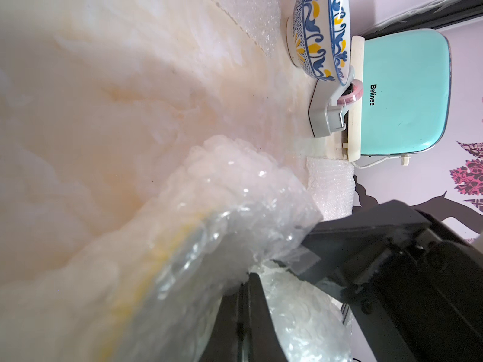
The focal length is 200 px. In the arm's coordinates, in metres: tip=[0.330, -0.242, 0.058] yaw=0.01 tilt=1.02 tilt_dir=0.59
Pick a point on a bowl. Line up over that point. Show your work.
Bowl: pixel (319, 21)
Going straight down, the gripper lands at: (182, 268)
Gap right in the picture ≈ 0.119 m
Gap up in the picture ≈ 0.189 m
Picture right, in the arm's axes = (cos(yaw), sin(yaw)) = (cos(0.01), sin(0.01)) = (1.000, 0.010)
Picture up, in the arm's axes = (-sin(yaw), cos(yaw)) = (-0.010, 1.000)
Move = gap right * picture right + gap up * picture up = 0.119 * (1.000, 0.010) + 0.189 * (-0.010, 1.000) = (0.117, 0.190) m
Target = tip + move = (0.330, -0.242) + (0.117, 0.190) = (0.447, -0.052) m
Distance to move = sqrt(0.117^2 + 0.190^2) = 0.223 m
Lined up before the move (within 0.02 m)? 0.223 >= 0.02, so no
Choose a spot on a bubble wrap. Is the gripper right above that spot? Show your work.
Bubble wrap: pixel (331, 174)
Going straight down, the gripper lands at: (182, 268)
Gap right in the picture ≈ 0.373 m
Gap up in the picture ≈ 0.059 m
Picture right, in the arm's axes = (cos(yaw), sin(yaw)) = (cos(0.01), sin(0.01)) = (1.000, 0.010)
Picture up, in the arm's axes = (-sin(yaw), cos(yaw)) = (-0.010, 1.000)
Move = gap right * picture right + gap up * picture up = 0.373 * (1.000, 0.010) + 0.059 * (-0.010, 1.000) = (0.372, 0.063) m
Target = tip + move = (0.330, -0.242) + (0.372, 0.063) = (0.702, -0.179) m
Distance to move = sqrt(0.372^2 + 0.063^2) = 0.377 m
Lined up (within 0.02 m)? 0.377 >= 0.02, so no
